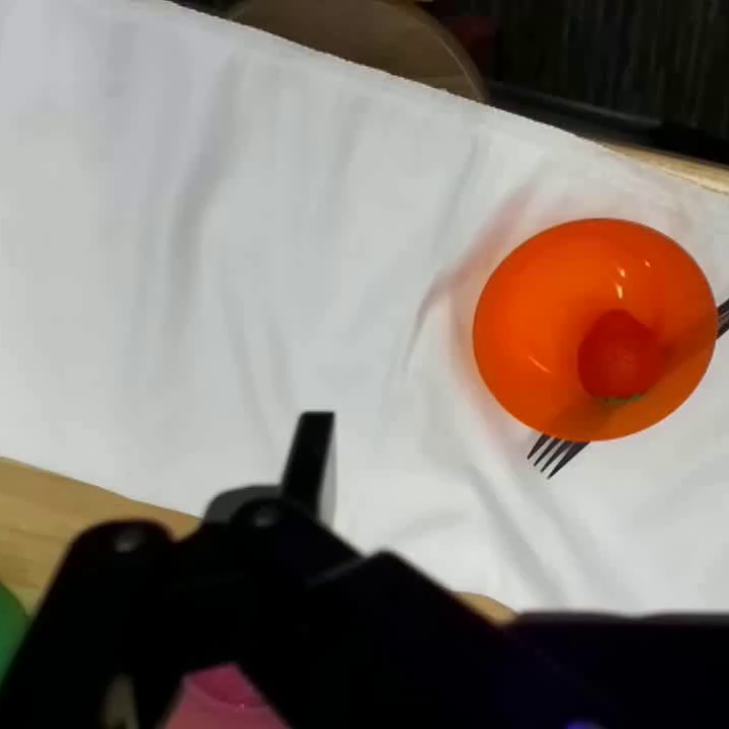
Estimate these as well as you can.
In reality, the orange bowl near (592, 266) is 0.121 m wide.
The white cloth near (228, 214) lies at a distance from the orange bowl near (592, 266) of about 0.201 m.
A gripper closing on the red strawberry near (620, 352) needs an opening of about 0.043 m.
